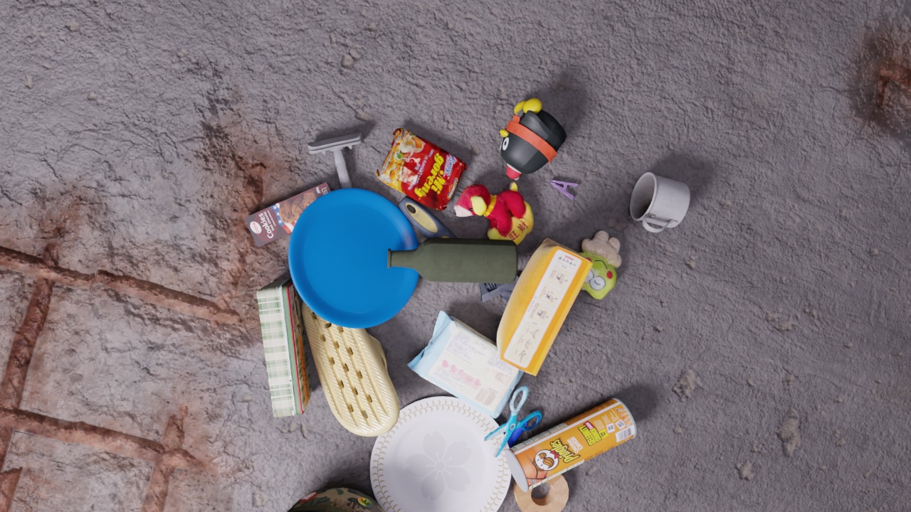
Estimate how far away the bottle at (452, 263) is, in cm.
105.3
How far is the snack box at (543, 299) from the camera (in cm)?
104.3
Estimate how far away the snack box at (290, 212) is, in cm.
105.4
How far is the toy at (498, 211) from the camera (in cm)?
108.5
